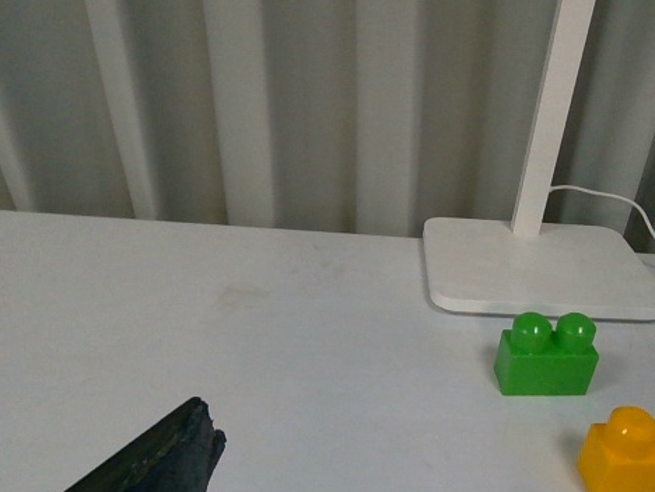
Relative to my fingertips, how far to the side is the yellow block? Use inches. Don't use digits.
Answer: Right by five inches
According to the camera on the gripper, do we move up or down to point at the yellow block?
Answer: Down
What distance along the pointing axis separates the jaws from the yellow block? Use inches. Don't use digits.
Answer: Six inches
